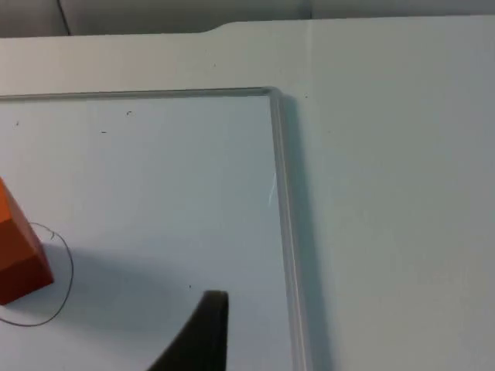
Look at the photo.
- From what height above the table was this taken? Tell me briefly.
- It's 37.5 cm up.
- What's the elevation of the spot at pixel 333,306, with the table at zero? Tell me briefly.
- It's 0.0 cm up.
